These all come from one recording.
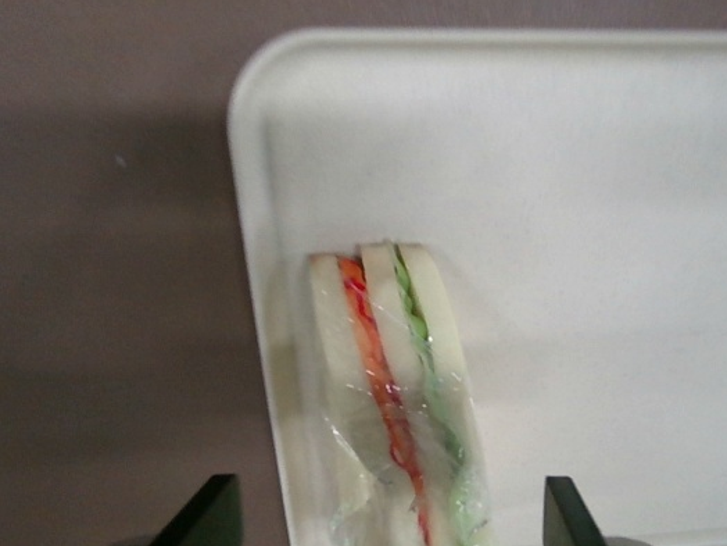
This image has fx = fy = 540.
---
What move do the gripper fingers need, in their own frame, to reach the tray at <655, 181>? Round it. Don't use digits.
Ten centimetres right, ten centimetres up, seven centimetres forward
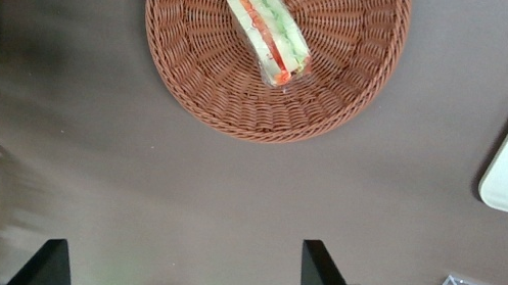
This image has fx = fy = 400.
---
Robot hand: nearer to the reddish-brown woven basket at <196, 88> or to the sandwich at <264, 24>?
The sandwich
